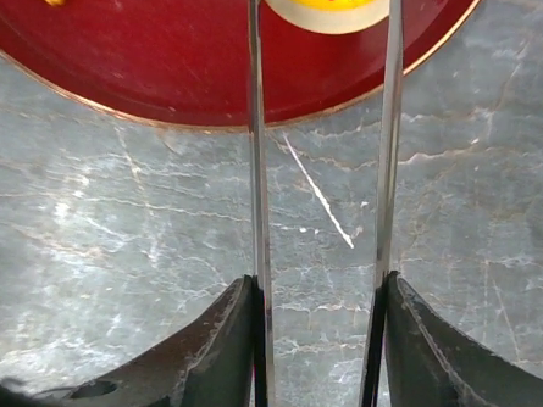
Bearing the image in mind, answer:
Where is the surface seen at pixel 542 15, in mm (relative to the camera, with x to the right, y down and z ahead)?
(146, -102, 274)

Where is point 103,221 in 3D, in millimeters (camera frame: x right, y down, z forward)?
(-83, 9, 274)

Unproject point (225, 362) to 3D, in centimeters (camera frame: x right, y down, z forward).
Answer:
(-0.8, 2.8, 9.2)

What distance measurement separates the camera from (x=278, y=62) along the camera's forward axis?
0.27 meters

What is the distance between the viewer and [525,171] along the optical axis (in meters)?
0.28

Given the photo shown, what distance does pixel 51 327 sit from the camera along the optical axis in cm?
27.5

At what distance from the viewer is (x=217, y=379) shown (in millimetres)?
86

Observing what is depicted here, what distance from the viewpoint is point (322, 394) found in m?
0.28

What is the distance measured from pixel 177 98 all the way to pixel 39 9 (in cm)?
7.5

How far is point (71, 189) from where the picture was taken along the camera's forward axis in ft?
0.90

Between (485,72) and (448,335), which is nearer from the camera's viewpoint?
(448,335)

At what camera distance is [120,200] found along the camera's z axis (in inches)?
10.77

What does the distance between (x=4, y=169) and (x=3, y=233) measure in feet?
0.10

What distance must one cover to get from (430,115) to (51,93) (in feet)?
0.62

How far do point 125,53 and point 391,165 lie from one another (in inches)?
5.63

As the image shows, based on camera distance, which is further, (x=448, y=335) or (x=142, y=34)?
(x=142, y=34)

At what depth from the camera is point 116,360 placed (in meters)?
0.28

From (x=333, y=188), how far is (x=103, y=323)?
13.6 cm

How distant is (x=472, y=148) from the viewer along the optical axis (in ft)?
0.90

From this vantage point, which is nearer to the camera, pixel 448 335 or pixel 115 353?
pixel 448 335
